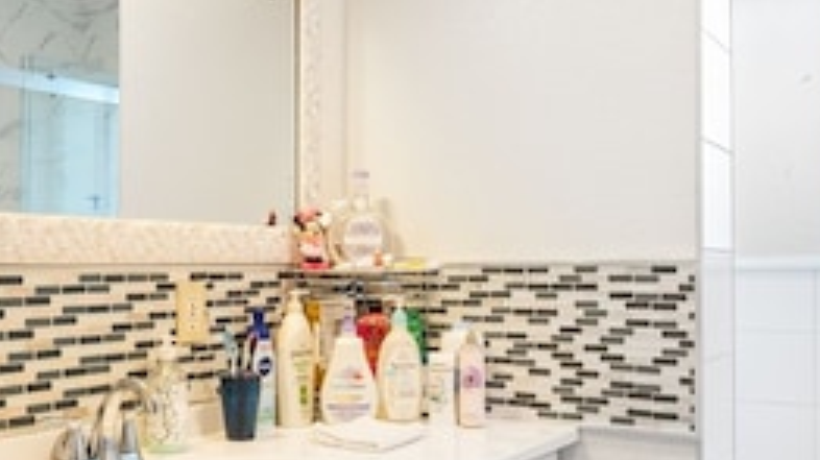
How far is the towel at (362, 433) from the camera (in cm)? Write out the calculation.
Endpoints: (312, 429), (425, 436)
Physical size ≈ 20.4 cm
Size in the image = √((425 − 312)² + (436 − 429)²) = 113 px
Focal length ≈ 890 px
Depth = focal length × physical size ÷ size in the image = 890 × 20.4 ÷ 113 = 160.7 cm
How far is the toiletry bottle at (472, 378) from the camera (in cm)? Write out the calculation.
Endpoints: (471, 330), (471, 427)
Physical size ≈ 19.1 cm
Size in the image = 427 − 330 = 97 px
Depth = focal length × physical size ÷ size in the image = 890 × 19.1 ÷ 97 = 175.2 cm
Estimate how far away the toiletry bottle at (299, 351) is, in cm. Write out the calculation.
Endpoints: (295, 289), (295, 428)
Physical size ≈ 27.4 cm
Size in the image = 428 − 289 = 139 px
Depth = focal length × physical size ÷ size in the image = 890 × 27.4 ÷ 139 = 175.4 cm
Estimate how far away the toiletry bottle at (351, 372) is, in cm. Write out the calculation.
Endpoints: (345, 319), (350, 421)
Physical size ≈ 20.1 cm
Size in the image = √((350 − 345)² + (421 − 319)²) = 102 px
Depth = focal length × physical size ÷ size in the image = 890 × 20.1 ÷ 102 = 175.4 cm
